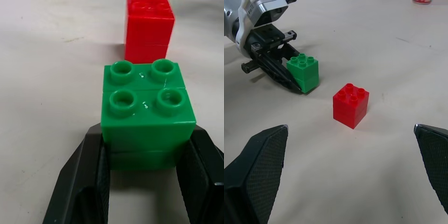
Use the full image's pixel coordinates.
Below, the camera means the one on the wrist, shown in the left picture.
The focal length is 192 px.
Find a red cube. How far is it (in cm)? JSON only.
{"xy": [149, 29], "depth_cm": 11.8}
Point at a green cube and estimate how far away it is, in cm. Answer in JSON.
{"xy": [147, 110], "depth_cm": 7.1}
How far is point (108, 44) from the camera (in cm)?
15.3
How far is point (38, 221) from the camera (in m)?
0.073
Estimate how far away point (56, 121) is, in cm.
10.3
